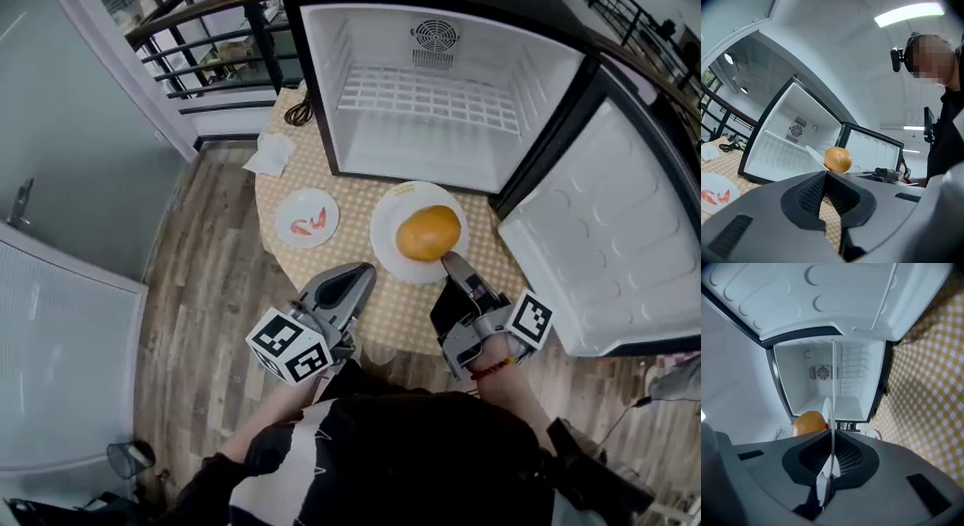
How far away does the orange food at (837,158) sit from the point where this was shot? In cm, please.
20.1 cm.
Please tell me the depth of pixel (888,124) as seen from the camera. In cm, please.
383.0 cm.
How far would I have to move to get from pixel (798,169) to the orange food at (837,158) in a straight line? In cm, please.
45.1 cm.
Looking at this photo, is pixel (883,116) farther from the camera than pixel (838,81)? Yes or no?
Yes.
Camera distance of pixel (830,76)? In cm, please.
152.6 cm.
